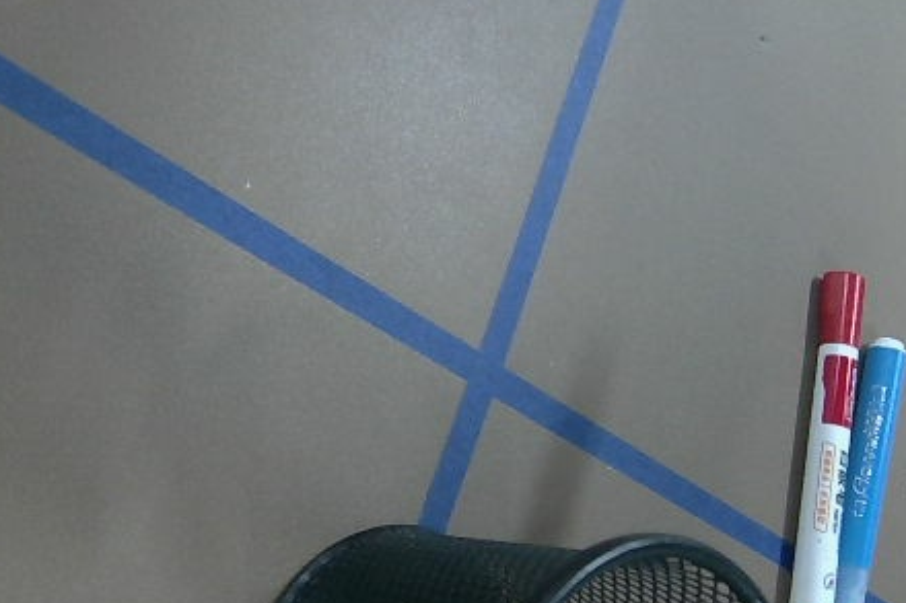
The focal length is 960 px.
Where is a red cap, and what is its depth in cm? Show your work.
Location: (841, 285)
Edges: (843, 272), (843, 342)
Size in the image = 342 - 272 = 70 px
Real size ≈ 2.8 cm
Distance = focal length · real size / size in the image = 960 · 2.8 / 70 = 38.4 cm
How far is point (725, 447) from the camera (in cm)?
34.5
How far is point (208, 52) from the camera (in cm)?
24.3
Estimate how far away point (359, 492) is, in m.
0.26
